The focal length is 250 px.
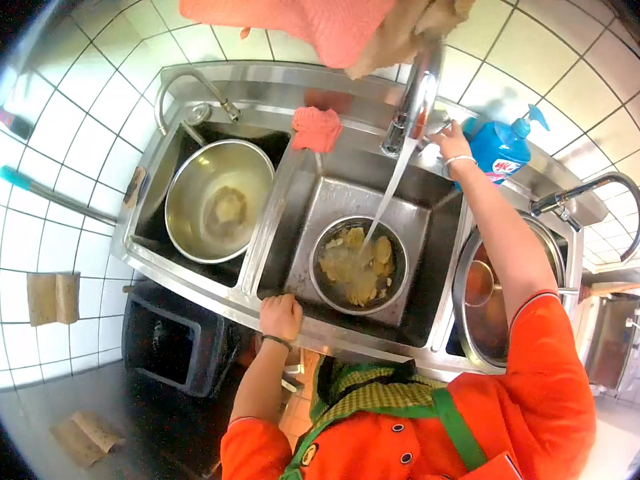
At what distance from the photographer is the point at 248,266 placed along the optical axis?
53.3 cm

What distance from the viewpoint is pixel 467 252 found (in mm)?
480

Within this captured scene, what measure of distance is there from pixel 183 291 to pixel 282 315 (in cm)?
27.4

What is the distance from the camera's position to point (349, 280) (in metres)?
0.69

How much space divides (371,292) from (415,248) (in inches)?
8.04

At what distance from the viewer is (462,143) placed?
0.34 metres

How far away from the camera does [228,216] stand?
0.79 meters

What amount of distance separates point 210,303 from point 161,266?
0.557 ft

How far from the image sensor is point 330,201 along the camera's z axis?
2.592 feet

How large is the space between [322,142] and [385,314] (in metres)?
0.53

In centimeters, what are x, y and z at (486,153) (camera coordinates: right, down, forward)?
(33.0, -17.9, 38.8)

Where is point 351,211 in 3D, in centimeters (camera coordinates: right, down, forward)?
(9.9, -9.2, 77.9)

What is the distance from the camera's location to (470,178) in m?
0.31

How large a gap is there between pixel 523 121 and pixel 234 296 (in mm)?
699

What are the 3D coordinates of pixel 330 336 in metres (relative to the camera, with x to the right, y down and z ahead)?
(0.020, 0.202, 0.489)

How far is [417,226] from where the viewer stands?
739 mm

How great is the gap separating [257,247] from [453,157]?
0.43 metres

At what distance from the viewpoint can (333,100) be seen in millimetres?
521
